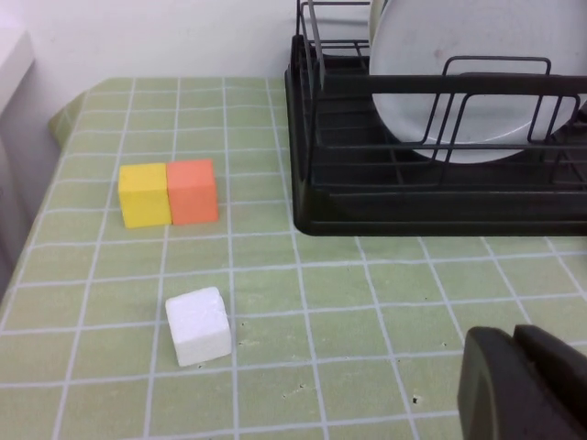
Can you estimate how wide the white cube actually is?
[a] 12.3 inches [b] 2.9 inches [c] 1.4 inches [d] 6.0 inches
[c]
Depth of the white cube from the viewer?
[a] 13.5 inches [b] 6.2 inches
[a]
